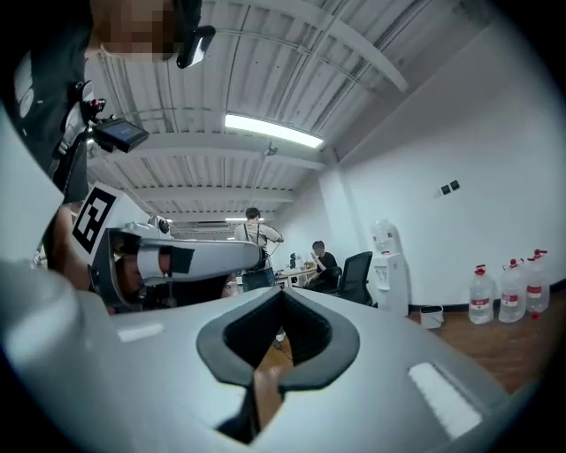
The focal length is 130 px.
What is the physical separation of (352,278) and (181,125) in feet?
8.830

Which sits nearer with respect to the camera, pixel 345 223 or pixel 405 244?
pixel 405 244

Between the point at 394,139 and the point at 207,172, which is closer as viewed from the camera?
the point at 394,139

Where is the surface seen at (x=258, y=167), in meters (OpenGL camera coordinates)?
(-0.476, 1.075, -2.385)

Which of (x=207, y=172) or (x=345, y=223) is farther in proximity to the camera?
(x=207, y=172)

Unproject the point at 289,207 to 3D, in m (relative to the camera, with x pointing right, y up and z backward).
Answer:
(0.169, 0.511, -3.935)

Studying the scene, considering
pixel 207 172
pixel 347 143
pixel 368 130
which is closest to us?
pixel 368 130

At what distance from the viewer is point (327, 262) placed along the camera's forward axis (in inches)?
81.55

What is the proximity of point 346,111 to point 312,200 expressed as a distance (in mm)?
1860

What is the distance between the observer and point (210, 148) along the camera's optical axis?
1407mm

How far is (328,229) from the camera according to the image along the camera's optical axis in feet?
8.408

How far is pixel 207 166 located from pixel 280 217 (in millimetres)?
2789

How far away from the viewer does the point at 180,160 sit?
6.183 ft

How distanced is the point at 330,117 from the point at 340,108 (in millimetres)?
197

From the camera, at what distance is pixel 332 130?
1.814 m

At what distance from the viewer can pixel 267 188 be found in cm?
341.0

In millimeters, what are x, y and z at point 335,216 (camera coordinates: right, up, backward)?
(841, 136, -2091)

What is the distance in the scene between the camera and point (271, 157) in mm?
1837

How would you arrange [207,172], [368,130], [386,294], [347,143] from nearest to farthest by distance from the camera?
1. [386,294]
2. [368,130]
3. [347,143]
4. [207,172]

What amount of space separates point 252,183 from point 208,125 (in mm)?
1682

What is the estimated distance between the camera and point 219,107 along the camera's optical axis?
123.8 cm

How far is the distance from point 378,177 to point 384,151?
357 mm

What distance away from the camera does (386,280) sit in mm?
1240
